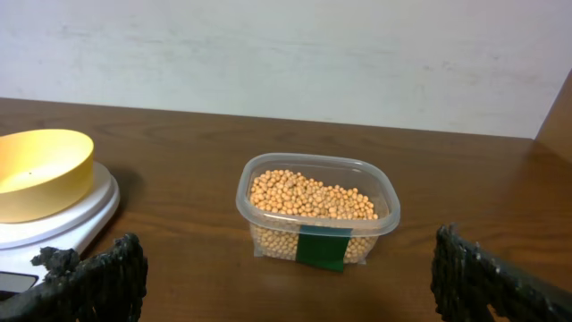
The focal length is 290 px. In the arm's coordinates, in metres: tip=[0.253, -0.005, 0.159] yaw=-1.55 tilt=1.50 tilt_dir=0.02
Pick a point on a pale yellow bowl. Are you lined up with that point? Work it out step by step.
Pale yellow bowl: at (46, 156)
Where the gripper would land if it went straight down: below the image
Offset right in the image ≈ -0.268 m
Offset up in the image ≈ 0.222 m
Image right, in the arm's axes = (cos(yaw), sin(yaw)) = (cos(-1.55), sin(-1.55)) = (0.021, -1.000)
Image up, in the arm's axes = (-sin(yaw), cos(yaw)) = (1.000, 0.021)
Move = offset right · image right + offset up · image up = -0.268 · (0.021, -1.000) + 0.222 · (1.000, 0.021) = (0.216, 0.273) m
New position = tip + move = (0.253, -0.005) + (0.216, 0.273) = (0.469, 0.268) m
Length of the move = √(0.216² + 0.273²) = 0.348 m
Lined up (within 0.02 m)? 0.348 ≥ 0.02, so no
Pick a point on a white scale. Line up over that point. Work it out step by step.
White scale: at (64, 231)
Where the gripper would land if it went straight down: below the image
Offset right in the image ≈ -0.205 m
Offset up in the image ≈ 0.141 m
Image right, in the arm's axes = (cos(yaw), sin(yaw)) = (cos(-1.55), sin(-1.55)) = (0.021, -1.000)
Image up, in the arm's axes = (-sin(yaw), cos(yaw)) = (1.000, 0.021)
Move = offset right · image right + offset up · image up = -0.205 · (0.021, -1.000) + 0.141 · (1.000, 0.021) = (0.137, 0.208) m
New position = tip + move = (0.253, -0.005) + (0.137, 0.208) = (0.390, 0.203) m
Length of the move = √(0.137² + 0.208²) = 0.249 m
Lined up before the move (within 0.02 m)? 0.249 ≥ 0.02, so no
